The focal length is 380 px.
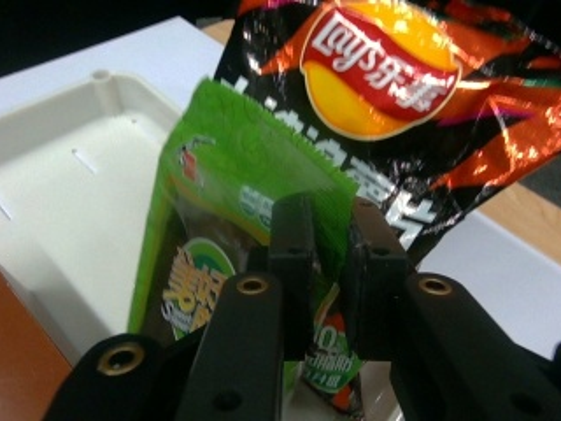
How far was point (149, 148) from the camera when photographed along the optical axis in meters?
0.31

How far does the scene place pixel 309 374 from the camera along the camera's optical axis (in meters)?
0.18

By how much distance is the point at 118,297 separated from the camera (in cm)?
23.5

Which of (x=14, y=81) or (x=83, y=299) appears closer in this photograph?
(x=83, y=299)

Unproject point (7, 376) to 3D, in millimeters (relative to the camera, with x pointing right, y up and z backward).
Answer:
(-110, -67, -154)

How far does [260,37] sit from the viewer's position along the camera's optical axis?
6.32 inches

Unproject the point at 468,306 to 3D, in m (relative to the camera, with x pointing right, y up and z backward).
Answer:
(0.033, -0.017, -0.066)

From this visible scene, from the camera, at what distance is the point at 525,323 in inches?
9.94

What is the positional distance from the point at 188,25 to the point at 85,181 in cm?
25.2

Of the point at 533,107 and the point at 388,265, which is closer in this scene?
the point at 388,265

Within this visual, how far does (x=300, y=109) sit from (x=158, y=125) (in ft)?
0.66

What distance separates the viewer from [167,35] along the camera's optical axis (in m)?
0.42

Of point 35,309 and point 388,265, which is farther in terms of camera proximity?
point 35,309

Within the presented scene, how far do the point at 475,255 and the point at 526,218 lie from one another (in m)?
0.09

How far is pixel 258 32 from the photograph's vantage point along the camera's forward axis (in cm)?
16.0

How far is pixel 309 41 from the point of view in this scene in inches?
5.97

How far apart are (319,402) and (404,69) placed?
6.83 inches
